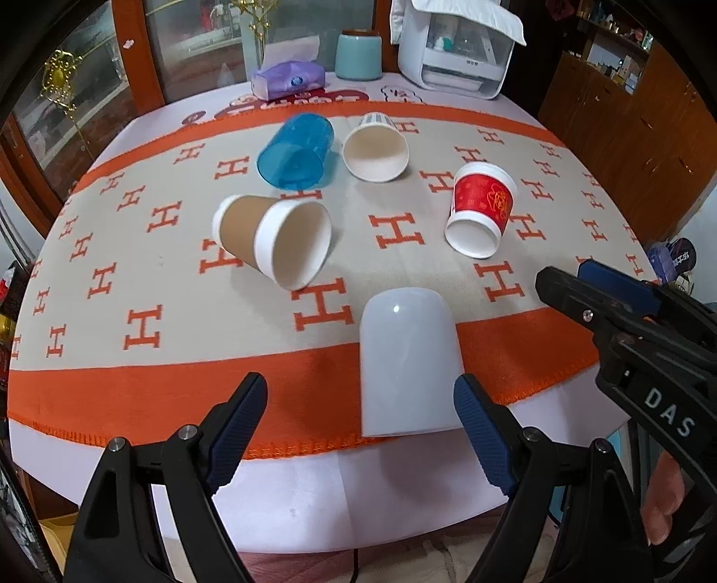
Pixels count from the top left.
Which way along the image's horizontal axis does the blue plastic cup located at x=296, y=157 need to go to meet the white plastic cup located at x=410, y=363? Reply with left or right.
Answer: Right.
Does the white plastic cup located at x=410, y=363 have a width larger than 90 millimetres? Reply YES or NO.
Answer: NO.
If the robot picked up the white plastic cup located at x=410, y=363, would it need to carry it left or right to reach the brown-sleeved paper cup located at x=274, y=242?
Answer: Left.
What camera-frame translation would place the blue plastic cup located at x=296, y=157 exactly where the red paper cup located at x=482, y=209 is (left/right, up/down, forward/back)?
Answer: Right: 168 millimetres, then down: 66 millimetres, then back: 35 millimetres.
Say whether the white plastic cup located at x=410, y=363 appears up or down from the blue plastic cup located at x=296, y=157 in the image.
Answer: Down.
